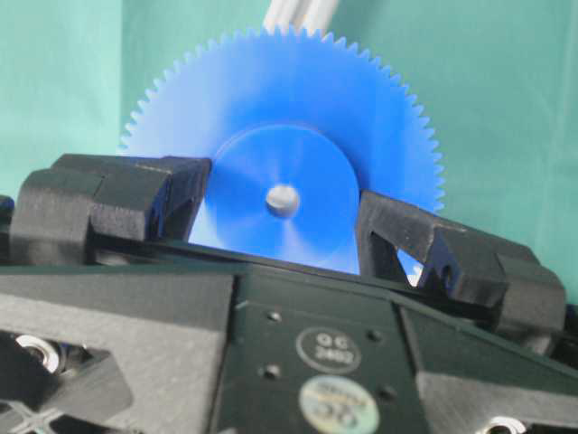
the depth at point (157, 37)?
11.1 inches
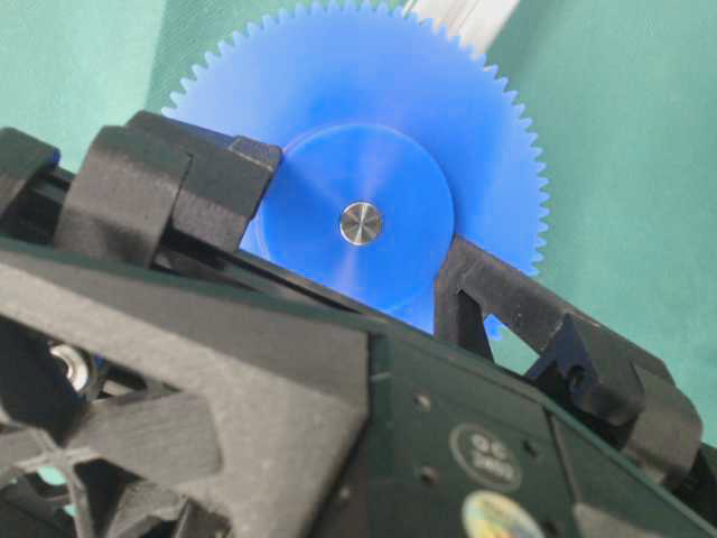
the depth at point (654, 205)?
9.4 inches
